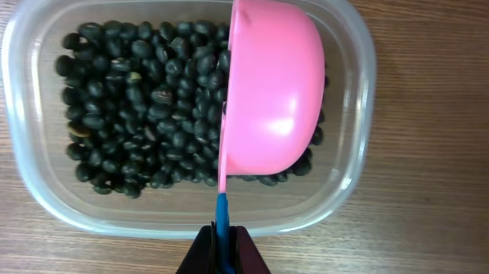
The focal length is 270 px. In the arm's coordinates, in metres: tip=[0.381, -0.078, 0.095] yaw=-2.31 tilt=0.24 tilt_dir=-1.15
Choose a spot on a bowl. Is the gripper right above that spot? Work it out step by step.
Bowl: at (275, 210)
Where the gripper would land: (214, 176)
Gap right in the picture ≈ 0.050 m
Gap up in the picture ≈ -0.043 m
Picture right, in the arm's axes = (cos(yaw), sin(yaw)) = (cos(-2.31), sin(-2.31)) = (-0.674, -0.739)
Picture up, in the arm's axes = (-sin(yaw), cos(yaw)) = (0.739, -0.674)
Move = gap right · picture right + gap up · picture up = 0.050 · (-0.674, -0.739) + (-0.043) · (0.739, -0.674) = (-0.065, -0.008) m
Target = tip + move = (0.381, -0.078) + (-0.065, -0.008) = (0.316, -0.086) m
Distance to move = √((-0.065)² + (-0.008)²) = 0.065 m
Lined up (within 0.02 m)? 0.065 ≥ 0.02, so no
